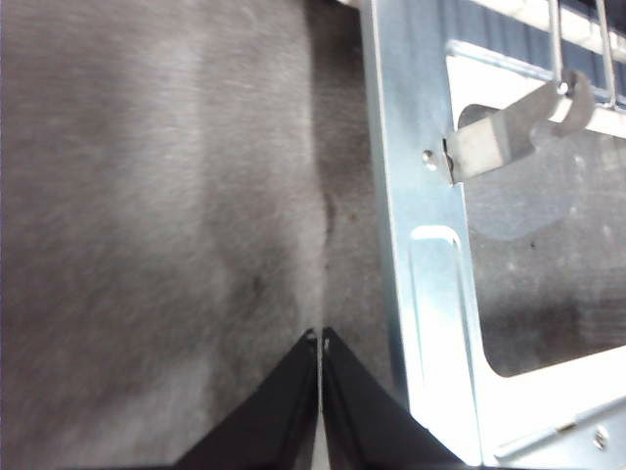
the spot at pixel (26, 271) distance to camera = 0.111m
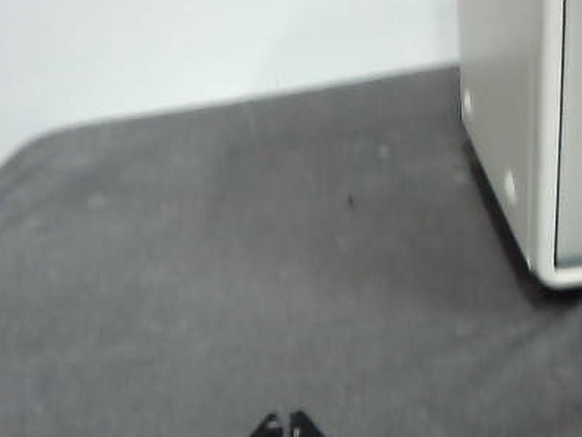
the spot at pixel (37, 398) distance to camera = 0.336m
